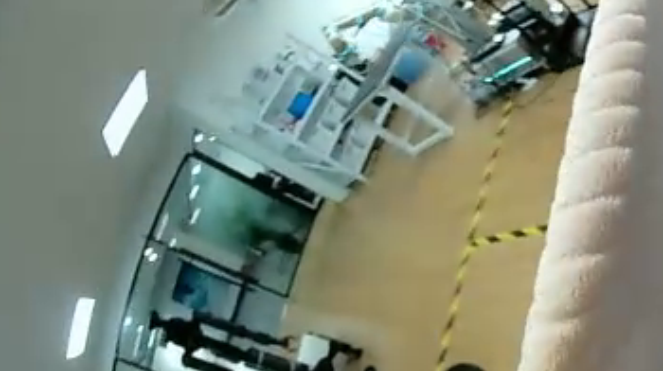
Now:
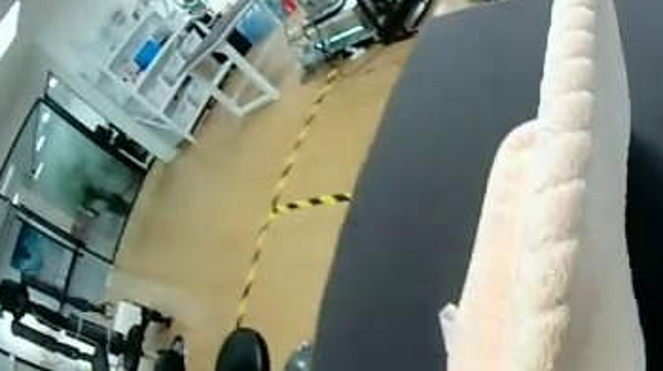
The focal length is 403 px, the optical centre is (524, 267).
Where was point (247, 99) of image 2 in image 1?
[419, 137]
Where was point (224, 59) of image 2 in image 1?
[383, 101]
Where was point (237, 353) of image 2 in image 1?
out of view
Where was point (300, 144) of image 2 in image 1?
[489, 178]
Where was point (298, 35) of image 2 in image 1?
[458, 71]
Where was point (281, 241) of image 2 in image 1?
[484, 274]
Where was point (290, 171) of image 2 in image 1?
[484, 204]
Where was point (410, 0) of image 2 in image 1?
[570, 26]
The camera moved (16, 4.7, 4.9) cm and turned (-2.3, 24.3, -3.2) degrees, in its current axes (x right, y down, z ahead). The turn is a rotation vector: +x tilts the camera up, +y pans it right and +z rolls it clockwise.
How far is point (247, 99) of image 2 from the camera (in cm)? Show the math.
Match in image 1: (419, 137)
Lens distortion: too large to triangulate
Depth ≈ 227.2 cm
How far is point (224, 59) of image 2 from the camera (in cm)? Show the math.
Match in image 1: (383, 101)
Lens distortion: too large to triangulate
Depth ≈ 267.8 cm
